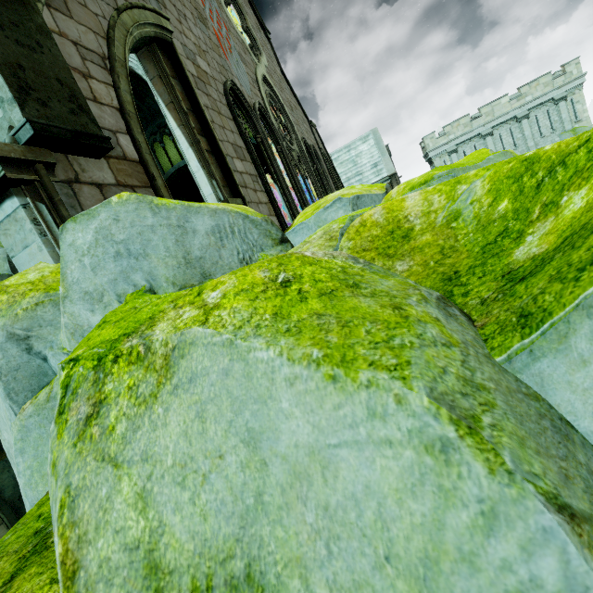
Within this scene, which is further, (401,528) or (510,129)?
(510,129)

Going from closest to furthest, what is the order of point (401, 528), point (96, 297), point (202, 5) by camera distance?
1. point (401, 528)
2. point (96, 297)
3. point (202, 5)

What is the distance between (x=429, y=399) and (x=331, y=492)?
0.31 metres

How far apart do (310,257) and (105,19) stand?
661 cm

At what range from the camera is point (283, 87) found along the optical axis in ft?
58.3

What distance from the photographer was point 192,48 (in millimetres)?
7992

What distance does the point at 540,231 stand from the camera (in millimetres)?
1135

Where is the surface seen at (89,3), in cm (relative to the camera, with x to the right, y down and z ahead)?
(-328, -464, 470)

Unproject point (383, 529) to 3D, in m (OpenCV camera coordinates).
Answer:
(0.18, 0.47, 0.60)

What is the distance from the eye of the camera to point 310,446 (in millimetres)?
713

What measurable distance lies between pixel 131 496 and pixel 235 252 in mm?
2086

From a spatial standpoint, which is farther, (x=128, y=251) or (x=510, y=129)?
(x=510, y=129)

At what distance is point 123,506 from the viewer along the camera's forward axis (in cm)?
81

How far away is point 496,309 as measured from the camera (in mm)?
970

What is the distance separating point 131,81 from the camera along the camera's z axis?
18.8m

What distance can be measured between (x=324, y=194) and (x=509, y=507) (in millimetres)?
19705

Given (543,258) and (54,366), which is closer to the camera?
(543,258)

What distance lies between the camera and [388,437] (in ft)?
2.07

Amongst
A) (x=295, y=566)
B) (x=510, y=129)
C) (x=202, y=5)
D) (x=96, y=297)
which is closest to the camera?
(x=295, y=566)

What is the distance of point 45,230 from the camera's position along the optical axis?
3092 mm

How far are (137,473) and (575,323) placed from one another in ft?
4.06

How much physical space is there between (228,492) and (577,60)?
4307 cm

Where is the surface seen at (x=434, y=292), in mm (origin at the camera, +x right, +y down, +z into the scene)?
(470, -14, 1012)
